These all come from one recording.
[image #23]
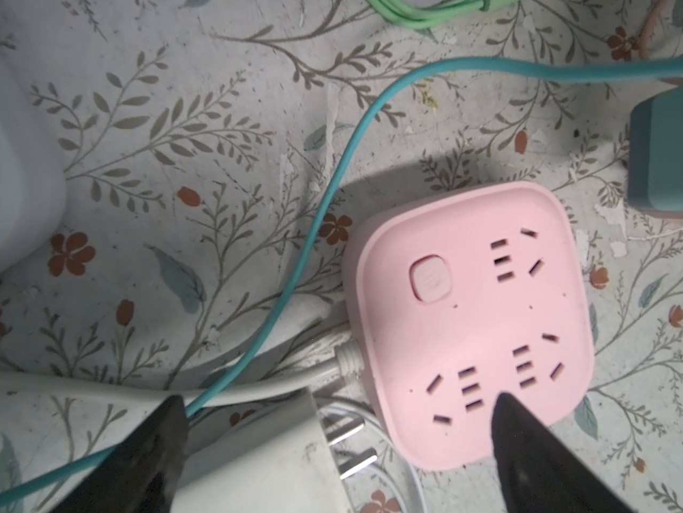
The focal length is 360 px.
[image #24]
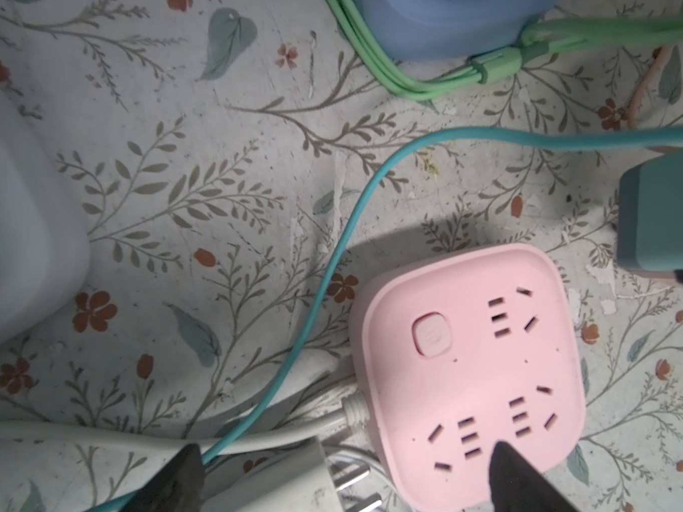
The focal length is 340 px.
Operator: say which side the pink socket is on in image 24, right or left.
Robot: right
